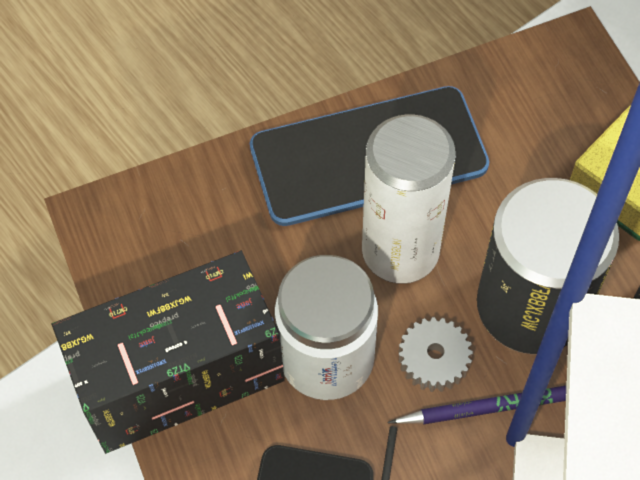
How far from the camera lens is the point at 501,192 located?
871 millimetres

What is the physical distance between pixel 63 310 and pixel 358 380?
1.02m

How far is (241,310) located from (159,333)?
0.05m

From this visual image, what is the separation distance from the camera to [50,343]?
67.05 inches

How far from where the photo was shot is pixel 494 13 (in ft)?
6.42

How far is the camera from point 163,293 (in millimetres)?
751

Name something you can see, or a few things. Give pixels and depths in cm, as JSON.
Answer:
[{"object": "phone", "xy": [334, 154], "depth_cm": 87.7}, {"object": "gear", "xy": [429, 366], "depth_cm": 79.8}]

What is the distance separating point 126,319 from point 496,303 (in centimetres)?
22.9

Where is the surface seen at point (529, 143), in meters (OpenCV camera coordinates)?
(0.150, -0.069, 0.889)

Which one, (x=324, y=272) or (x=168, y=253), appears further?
(x=168, y=253)

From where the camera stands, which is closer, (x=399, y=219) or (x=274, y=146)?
(x=399, y=219)

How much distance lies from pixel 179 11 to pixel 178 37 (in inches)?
2.00

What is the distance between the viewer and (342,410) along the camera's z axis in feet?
2.62

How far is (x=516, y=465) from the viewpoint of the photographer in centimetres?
76.9

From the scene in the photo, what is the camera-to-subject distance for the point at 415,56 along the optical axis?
1.92 m

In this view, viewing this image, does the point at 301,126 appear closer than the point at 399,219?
No

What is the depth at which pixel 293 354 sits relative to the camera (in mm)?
746

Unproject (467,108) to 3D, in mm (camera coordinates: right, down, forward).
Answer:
(107, -95, 895)
